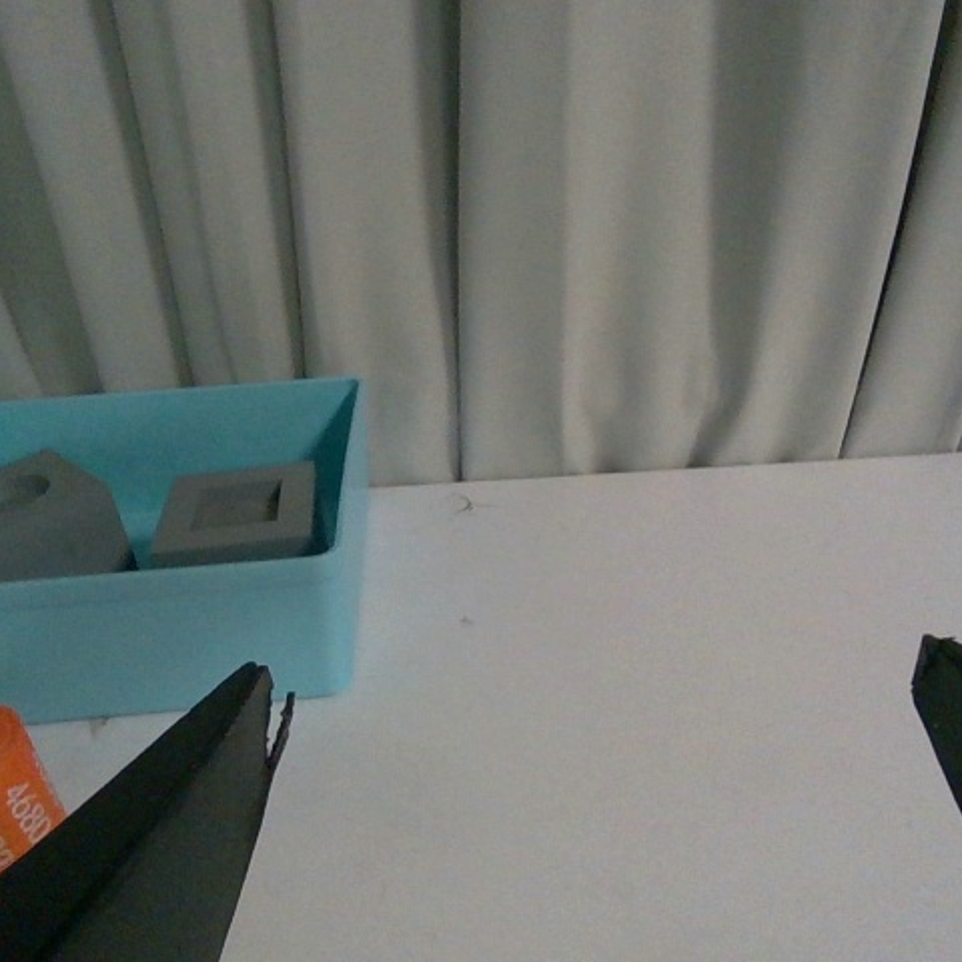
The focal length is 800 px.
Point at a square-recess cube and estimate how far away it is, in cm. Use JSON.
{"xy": [223, 516], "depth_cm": 47.3}
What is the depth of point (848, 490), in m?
0.63
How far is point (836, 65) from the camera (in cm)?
49.0
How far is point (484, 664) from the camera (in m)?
0.48
